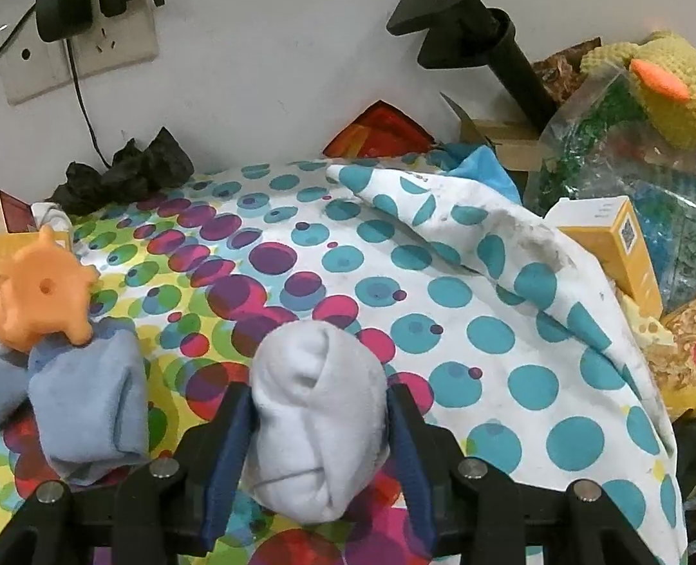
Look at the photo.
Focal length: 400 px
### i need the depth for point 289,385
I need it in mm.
about 105 mm

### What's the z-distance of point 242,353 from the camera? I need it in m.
about 0.180 m

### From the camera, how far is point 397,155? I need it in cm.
about 33.5 cm

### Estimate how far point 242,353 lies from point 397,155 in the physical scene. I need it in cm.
about 23.2 cm

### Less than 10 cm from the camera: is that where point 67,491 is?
yes

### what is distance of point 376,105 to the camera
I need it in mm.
about 296 mm

